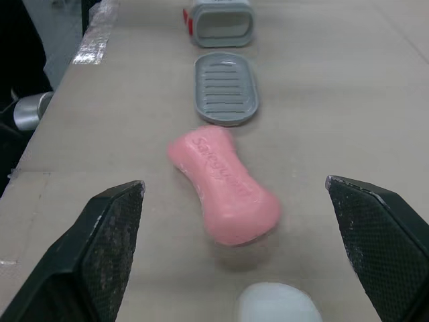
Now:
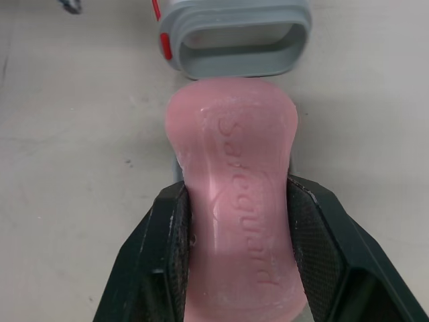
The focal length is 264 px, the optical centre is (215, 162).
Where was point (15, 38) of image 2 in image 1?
[114, 32]
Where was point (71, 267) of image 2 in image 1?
[141, 103]
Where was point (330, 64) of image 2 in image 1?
[269, 41]
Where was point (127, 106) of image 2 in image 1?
[169, 53]
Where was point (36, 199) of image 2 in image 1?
[124, 82]
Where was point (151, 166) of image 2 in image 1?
[181, 72]
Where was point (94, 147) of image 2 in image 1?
[153, 66]
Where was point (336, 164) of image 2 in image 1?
[273, 70]
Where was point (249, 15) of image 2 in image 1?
[227, 9]
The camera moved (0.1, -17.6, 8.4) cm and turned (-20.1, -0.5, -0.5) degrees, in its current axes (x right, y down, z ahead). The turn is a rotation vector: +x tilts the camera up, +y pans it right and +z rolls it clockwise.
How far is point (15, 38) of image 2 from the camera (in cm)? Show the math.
In image 1: (114, 32)
Lens distortion: small
Without the rotation = (114, 32) rotated by (20.1, 0.5, 0.5) degrees = (89, -115)
Shift in y = -115 - 38 = -153 px
Pixels from centre = -115 - 162 = -277 px
Depth = (focal length · move down - pixels from centre · move ahead) / shift = (264 · (-17.6) - (-277) · 8.4) / (-153) = (-4646.4 - (-2326.8)) / (-153) = -2319.6 / (-153) = 15.2 cm
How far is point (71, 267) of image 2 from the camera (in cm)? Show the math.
In image 1: (141, 103)
Lens distortion: small
Without the rotation = (141, 103) rotated by (20.1, 0.5, 0.5) degrees = (133, -8)
Shift in y = -8 - 267 = -275 px
Pixels from centre = -8 - 162 = -170 px
Depth = (focal length · move down - pixels from centre · move ahead) / shift = (264 · (-17.6) - (-170) · 8.4) / (-275) = (-4646.4 - (-1428)) / (-275) = -3218.4 / (-275) = 11.7 cm
